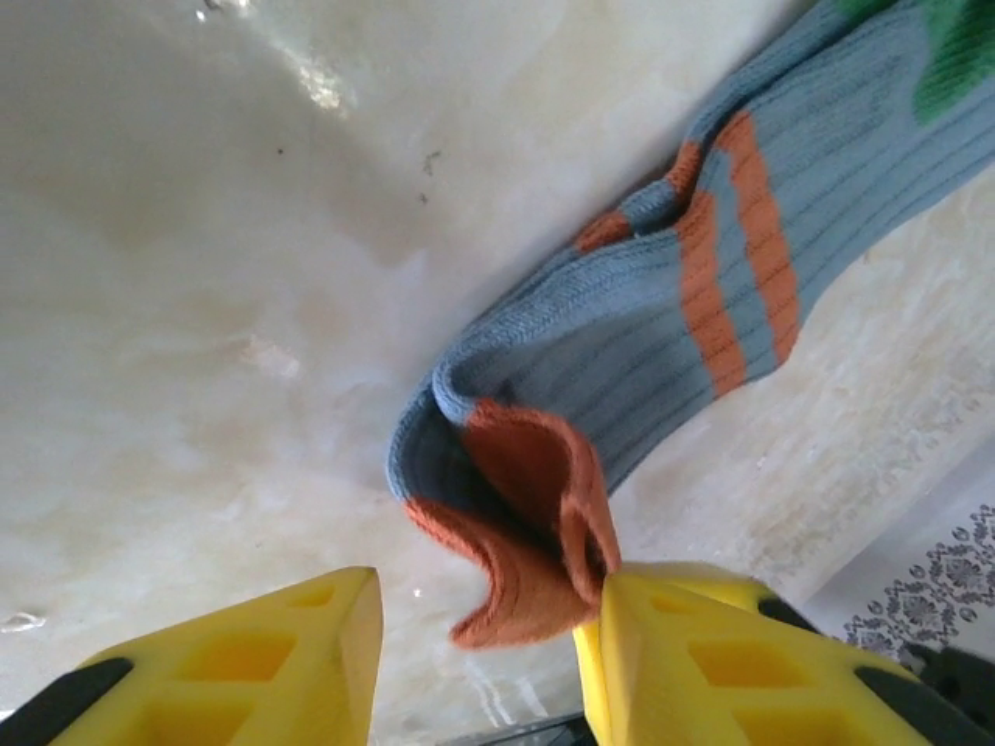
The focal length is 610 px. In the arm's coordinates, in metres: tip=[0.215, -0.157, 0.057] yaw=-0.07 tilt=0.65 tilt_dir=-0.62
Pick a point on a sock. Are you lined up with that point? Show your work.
Sock: pixel (858, 120)
Going straight down, the gripper lands at: (382, 438)
Error right in the image ≈ 0.117 m
Error up in the image ≈ 0.037 m
Image right, in the arm's axes = (cos(yaw), sin(yaw)) = (cos(-0.07), sin(-0.07)) = (0.998, -0.070)
Image up, in the arm's axes = (-sin(yaw), cos(yaw)) = (0.070, 0.998)
Move = error right · image right + error up · image up = 0.117 · (0.998, -0.070) + 0.037 · (0.070, 0.998) = (0.119, 0.029) m
Goal = tip + move = (0.215, -0.157) + (0.119, 0.029) = (0.334, -0.128) m
Length of the move = √(0.119² + 0.029²) = 0.122 m
Lined up (within 0.02 m)? 0.122 ≥ 0.02, so no
